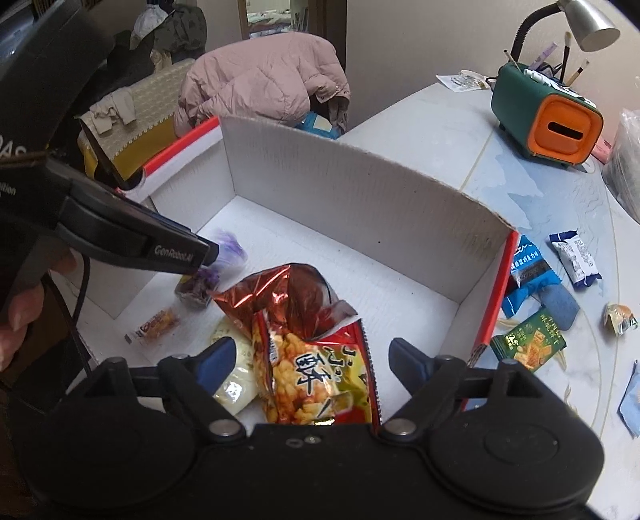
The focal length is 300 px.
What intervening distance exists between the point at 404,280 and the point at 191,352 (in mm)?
201

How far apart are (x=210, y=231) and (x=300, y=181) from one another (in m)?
0.116

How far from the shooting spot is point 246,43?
0.712 m

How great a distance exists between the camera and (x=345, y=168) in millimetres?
222

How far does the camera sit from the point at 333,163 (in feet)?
0.740

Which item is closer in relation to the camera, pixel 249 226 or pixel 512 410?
pixel 512 410

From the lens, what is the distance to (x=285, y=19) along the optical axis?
7.811 feet

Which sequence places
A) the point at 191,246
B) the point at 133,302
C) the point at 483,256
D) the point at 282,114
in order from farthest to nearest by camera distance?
1. the point at 282,114
2. the point at 133,302
3. the point at 483,256
4. the point at 191,246

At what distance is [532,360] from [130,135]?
1722 mm

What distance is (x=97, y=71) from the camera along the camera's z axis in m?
1.232

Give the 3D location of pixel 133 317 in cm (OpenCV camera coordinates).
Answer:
(-17.6, 4.4, 24.9)

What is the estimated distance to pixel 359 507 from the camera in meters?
0.036

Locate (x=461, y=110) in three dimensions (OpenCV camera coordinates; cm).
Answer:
(29.6, -32.5, 48.1)

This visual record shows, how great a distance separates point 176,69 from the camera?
3.938ft

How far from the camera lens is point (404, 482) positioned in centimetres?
4.1

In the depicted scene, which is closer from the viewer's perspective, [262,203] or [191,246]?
[191,246]

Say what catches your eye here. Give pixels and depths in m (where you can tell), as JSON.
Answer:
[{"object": "rounded green-and-orange holder", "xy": [548, 116]}, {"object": "pale marbled tabletop", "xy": [440, 132], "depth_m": 0.421}, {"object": "crumpled coppery-red foil bag", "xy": [280, 296], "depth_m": 0.190}, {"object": "glossy red-and-yellow snack bag", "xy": [316, 376], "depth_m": 0.158}]

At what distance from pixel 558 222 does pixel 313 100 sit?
2.673 feet
